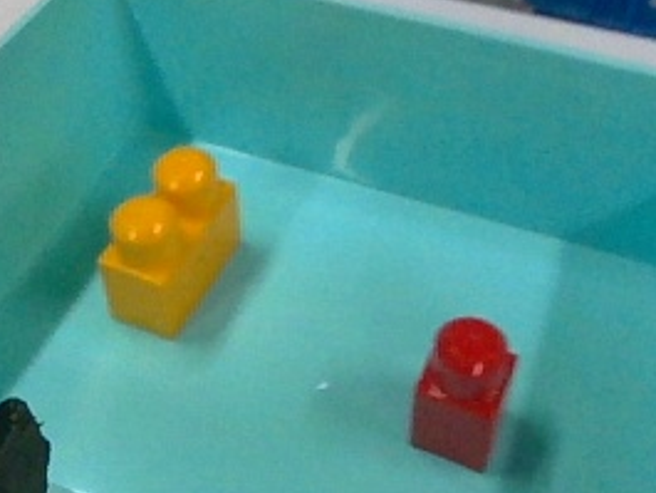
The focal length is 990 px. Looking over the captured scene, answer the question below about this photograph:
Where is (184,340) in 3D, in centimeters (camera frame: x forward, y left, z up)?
(41.5, 5.9, -3.9)

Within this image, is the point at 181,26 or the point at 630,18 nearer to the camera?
the point at 181,26

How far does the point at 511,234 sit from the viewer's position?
0.454m

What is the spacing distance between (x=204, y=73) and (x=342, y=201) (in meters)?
0.088

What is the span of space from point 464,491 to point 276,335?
10.0 cm

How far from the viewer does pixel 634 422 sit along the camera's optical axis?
388mm

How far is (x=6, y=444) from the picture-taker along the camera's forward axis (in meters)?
0.087

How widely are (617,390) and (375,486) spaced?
4.19 inches

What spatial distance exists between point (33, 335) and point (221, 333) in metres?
0.077

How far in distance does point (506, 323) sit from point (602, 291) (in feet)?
0.155

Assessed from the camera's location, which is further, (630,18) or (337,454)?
(630,18)

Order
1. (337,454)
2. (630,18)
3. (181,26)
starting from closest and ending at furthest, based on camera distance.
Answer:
(337,454) < (181,26) < (630,18)

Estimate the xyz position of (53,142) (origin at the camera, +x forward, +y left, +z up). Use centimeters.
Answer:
(43.3, 11.9, 4.5)

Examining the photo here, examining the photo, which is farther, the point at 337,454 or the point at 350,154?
the point at 350,154

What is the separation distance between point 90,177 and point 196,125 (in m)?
0.058

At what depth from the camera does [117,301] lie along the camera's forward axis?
16.11 inches

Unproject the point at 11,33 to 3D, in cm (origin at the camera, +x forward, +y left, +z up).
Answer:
(39.4, 12.6, 8.5)

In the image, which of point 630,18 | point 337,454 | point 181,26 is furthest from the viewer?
point 630,18

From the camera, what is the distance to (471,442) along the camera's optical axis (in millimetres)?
363

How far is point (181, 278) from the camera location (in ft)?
1.310

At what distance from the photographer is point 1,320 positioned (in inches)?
16.62

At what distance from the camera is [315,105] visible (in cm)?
45.1

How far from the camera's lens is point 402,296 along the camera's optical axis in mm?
431
